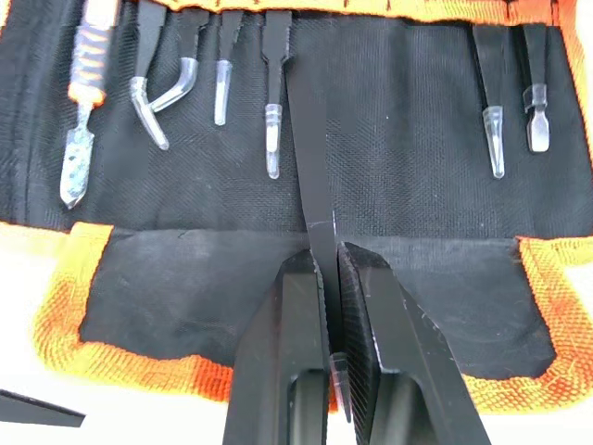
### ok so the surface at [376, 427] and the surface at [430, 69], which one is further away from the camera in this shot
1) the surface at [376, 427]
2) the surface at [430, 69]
2

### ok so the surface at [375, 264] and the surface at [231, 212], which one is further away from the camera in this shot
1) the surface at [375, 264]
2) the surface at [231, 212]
2

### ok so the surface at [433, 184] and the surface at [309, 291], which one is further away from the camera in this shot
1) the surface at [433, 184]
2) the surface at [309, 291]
1

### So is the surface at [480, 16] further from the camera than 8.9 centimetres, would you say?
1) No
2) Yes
2

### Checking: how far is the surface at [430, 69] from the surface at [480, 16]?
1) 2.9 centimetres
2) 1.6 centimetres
1

